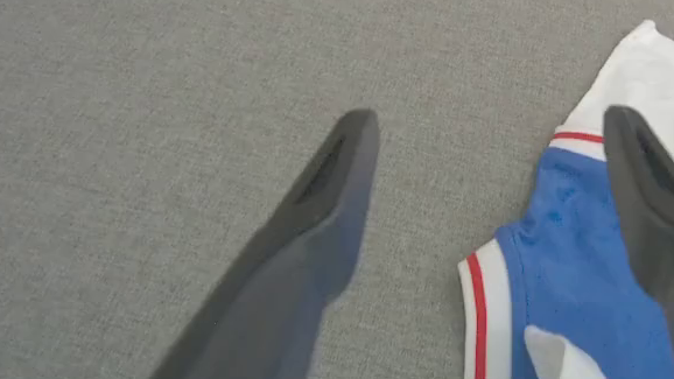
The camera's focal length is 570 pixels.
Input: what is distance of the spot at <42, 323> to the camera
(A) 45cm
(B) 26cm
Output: (B) 26cm
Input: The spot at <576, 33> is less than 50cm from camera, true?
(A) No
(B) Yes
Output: (B) Yes
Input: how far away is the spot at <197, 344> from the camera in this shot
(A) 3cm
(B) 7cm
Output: (B) 7cm
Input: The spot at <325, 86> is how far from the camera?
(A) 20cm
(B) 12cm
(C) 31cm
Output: (C) 31cm
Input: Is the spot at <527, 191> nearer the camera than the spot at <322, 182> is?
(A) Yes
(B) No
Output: (B) No
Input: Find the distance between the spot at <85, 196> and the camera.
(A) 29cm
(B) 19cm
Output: (A) 29cm
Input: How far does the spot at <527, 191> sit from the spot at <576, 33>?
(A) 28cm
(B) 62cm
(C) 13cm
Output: (C) 13cm
